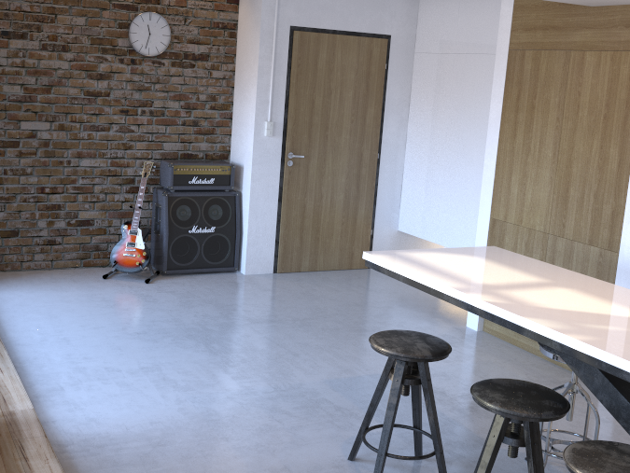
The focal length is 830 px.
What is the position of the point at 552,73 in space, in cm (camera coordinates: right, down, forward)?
(150, -104, 534)

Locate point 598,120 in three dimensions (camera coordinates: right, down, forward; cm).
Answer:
(169, -69, 503)

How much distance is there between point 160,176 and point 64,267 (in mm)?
1096

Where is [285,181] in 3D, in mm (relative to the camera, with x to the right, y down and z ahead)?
(-259, -474, 7108)

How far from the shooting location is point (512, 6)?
5618 mm

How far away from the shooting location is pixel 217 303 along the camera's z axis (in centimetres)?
619

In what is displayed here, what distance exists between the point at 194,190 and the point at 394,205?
6.28ft

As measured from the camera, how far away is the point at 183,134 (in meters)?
7.07

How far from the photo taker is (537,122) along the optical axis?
546 centimetres

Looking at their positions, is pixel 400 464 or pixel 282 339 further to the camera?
pixel 282 339

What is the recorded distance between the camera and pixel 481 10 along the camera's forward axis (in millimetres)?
6700

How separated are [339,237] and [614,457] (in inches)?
194

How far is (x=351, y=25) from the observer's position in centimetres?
712

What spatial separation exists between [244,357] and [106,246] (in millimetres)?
2372

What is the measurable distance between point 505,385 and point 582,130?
246 centimetres

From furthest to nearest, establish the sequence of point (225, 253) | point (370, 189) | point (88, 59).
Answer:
point (370, 189) > point (225, 253) > point (88, 59)

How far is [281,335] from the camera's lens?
5581mm

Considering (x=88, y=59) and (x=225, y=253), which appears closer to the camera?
(x=88, y=59)

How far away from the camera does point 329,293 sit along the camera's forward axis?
6745mm

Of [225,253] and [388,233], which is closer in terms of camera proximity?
[225,253]

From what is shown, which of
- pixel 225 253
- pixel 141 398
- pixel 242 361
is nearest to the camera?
pixel 141 398

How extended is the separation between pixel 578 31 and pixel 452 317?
7.55 feet

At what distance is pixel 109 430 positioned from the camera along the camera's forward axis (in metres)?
3.94
